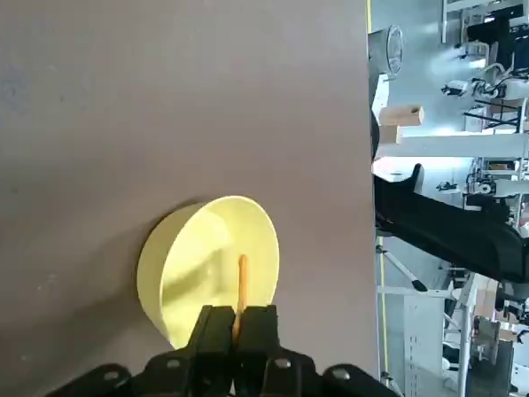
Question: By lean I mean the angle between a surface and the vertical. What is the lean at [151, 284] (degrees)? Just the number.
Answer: 14

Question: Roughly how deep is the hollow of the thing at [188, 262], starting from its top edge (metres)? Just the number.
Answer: 0.04

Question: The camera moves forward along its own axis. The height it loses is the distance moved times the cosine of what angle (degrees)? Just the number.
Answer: 52

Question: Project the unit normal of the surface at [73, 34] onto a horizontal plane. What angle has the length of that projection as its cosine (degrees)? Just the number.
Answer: 90

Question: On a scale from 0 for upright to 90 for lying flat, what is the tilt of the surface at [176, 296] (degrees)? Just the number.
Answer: 77

